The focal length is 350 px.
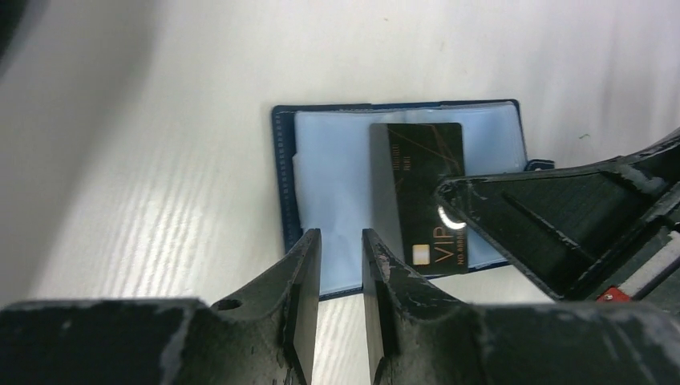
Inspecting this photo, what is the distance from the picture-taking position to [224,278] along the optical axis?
0.567ft

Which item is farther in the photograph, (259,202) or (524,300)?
(524,300)

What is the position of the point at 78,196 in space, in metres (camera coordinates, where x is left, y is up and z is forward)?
(0.123, -0.001, 0.157)

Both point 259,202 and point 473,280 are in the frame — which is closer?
point 259,202

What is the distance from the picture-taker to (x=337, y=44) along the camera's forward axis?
0.193 meters

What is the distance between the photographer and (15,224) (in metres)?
0.151

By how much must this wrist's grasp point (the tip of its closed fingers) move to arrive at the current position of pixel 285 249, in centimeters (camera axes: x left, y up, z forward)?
(2.9, -1.1, 3.2)

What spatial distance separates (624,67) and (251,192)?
0.916 ft

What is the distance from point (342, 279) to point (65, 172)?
0.142 m

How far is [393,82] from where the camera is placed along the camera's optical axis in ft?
0.661

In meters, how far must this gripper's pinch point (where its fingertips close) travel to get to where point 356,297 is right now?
0.057

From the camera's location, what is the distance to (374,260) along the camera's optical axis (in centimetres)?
10.6

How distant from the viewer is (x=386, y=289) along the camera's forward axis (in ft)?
0.275

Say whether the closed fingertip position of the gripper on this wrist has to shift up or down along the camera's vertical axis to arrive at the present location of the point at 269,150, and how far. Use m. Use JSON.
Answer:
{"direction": "up", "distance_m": 0.041}

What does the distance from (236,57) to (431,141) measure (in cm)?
11.4

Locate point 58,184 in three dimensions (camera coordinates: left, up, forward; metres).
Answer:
(0.130, 0.004, 0.155)

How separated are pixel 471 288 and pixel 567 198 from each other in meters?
0.079

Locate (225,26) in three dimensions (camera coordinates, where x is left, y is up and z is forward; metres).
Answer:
(0.062, 0.086, 0.177)

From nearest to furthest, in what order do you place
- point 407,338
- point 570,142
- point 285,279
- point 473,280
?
point 407,338
point 285,279
point 473,280
point 570,142

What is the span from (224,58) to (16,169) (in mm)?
105

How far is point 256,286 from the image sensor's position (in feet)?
0.284

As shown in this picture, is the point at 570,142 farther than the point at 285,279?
Yes

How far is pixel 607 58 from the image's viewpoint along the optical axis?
0.813 ft

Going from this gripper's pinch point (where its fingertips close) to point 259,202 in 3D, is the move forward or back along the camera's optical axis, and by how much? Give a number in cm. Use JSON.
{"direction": "forward", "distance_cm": 3.0}

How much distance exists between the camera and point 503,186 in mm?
174

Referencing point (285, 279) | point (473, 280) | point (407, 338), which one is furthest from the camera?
point (473, 280)

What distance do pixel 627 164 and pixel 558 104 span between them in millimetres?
105
